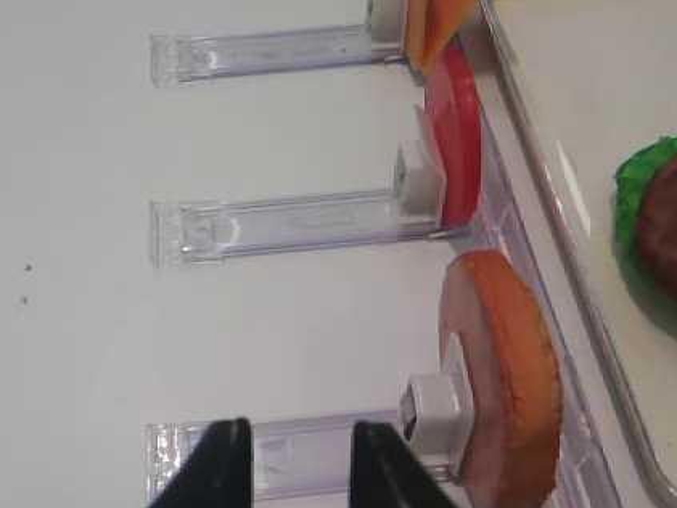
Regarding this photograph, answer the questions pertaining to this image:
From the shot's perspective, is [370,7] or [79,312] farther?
[370,7]

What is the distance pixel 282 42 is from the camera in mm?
497

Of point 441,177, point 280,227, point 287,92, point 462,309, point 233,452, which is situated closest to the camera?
point 233,452

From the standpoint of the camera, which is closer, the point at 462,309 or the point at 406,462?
the point at 406,462

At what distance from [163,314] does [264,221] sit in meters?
0.074

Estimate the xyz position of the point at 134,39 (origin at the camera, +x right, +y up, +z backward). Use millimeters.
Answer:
(-130, 136, -499)

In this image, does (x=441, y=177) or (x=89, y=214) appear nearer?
(x=441, y=177)

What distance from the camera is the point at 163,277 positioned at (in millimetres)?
386

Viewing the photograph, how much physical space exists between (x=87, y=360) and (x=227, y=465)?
0.278 meters

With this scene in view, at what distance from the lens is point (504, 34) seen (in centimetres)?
48.4

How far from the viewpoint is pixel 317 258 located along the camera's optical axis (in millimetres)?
394

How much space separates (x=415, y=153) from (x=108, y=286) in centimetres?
16.3

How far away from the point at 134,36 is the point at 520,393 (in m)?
0.363

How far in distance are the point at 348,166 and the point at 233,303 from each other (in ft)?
0.349

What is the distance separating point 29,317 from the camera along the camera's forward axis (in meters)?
0.371

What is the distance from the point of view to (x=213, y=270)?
0.389 metres

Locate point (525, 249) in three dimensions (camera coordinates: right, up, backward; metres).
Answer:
(0.092, 0.002, -0.397)

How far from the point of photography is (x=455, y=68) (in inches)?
14.38

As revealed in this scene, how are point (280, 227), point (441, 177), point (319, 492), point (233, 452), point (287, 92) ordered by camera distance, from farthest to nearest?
1. point (287, 92)
2. point (280, 227)
3. point (441, 177)
4. point (319, 492)
5. point (233, 452)

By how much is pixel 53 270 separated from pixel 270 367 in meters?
0.124

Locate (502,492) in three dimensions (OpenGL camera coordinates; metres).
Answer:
(0.054, -0.079, -0.264)

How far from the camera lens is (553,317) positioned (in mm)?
374

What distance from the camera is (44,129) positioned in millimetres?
449
